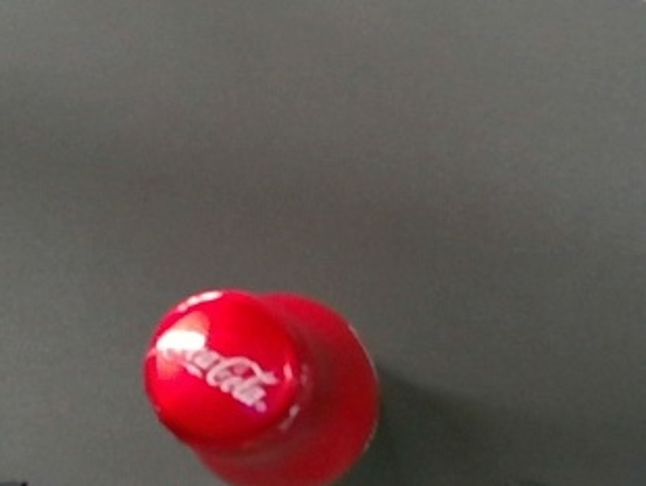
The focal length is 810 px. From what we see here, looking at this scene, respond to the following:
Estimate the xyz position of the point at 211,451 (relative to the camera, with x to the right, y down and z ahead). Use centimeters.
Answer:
(-2.0, 3.7, 14.2)

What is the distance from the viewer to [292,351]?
0.464 feet

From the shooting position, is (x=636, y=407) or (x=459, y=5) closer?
(x=636, y=407)

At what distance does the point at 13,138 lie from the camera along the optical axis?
0.349 m

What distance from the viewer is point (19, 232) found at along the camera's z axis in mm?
339

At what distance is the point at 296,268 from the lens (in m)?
0.329

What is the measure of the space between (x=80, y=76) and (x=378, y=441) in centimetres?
20.3

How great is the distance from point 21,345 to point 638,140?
0.268m

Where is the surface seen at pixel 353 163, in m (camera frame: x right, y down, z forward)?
(0.013, -0.034, 0.339)

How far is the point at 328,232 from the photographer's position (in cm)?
33.2

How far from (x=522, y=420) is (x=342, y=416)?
0.143 meters

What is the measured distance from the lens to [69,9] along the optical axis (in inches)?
14.26

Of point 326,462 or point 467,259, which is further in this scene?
point 467,259

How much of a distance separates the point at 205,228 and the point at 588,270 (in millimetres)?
157

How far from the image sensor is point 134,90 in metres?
0.352

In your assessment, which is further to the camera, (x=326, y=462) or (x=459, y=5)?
(x=459, y=5)

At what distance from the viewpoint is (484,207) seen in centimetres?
33.1

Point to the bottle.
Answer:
(257, 391)
